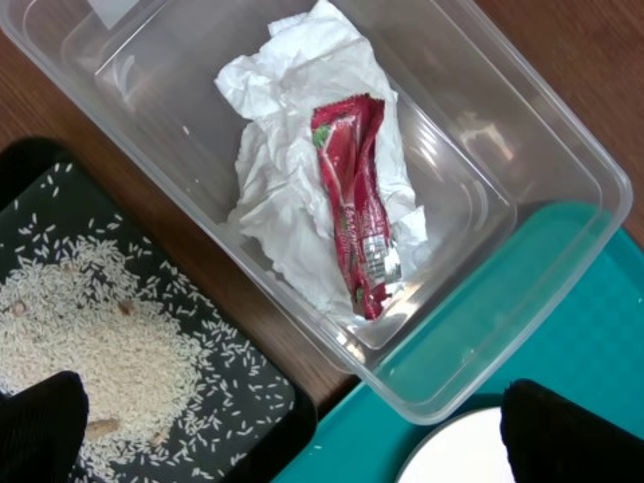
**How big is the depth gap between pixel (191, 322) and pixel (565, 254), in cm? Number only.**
4.4

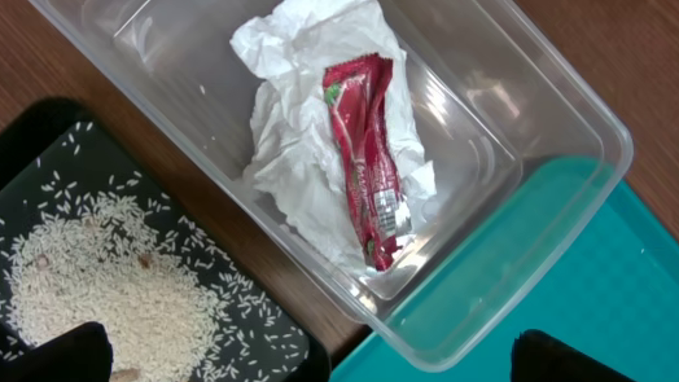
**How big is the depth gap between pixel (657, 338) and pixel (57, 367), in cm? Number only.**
30.3

